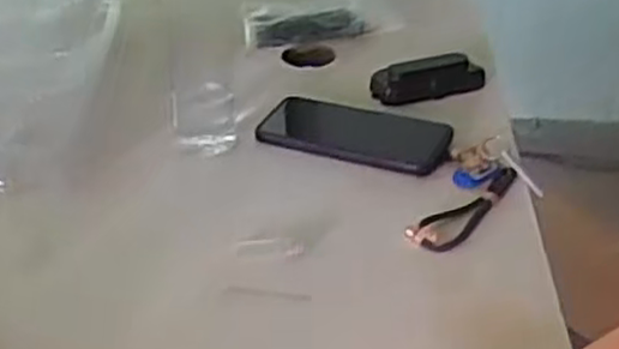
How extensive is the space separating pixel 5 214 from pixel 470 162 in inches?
15.68

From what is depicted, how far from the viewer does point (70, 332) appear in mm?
595

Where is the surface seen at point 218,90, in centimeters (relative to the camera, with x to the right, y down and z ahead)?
(-8.6, -7.9, 78.5)

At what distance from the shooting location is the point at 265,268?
0.621m

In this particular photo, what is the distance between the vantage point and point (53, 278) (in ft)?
2.051

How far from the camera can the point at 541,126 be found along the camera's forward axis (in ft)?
8.218

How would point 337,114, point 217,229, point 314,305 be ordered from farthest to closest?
1. point 337,114
2. point 217,229
3. point 314,305

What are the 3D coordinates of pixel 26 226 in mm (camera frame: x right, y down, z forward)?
(-231, 42, 653)

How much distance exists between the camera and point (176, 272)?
0.641 m

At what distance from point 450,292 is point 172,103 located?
32.0cm

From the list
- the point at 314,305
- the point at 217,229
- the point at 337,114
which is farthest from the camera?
the point at 337,114

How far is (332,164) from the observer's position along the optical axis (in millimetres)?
754

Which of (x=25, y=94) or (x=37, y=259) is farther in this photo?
(x=25, y=94)

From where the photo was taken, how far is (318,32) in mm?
1022

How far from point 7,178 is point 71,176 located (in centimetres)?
5.6

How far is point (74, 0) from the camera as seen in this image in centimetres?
66.3

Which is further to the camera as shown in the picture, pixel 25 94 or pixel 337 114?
pixel 337 114

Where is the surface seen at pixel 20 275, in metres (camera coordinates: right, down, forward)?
(-0.225, 0.078, 0.619)

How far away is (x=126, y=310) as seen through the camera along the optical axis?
61.1 cm

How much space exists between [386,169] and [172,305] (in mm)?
241

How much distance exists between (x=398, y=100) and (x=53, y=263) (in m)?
0.396

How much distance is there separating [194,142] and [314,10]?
36.4 cm

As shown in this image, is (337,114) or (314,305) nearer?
(314,305)
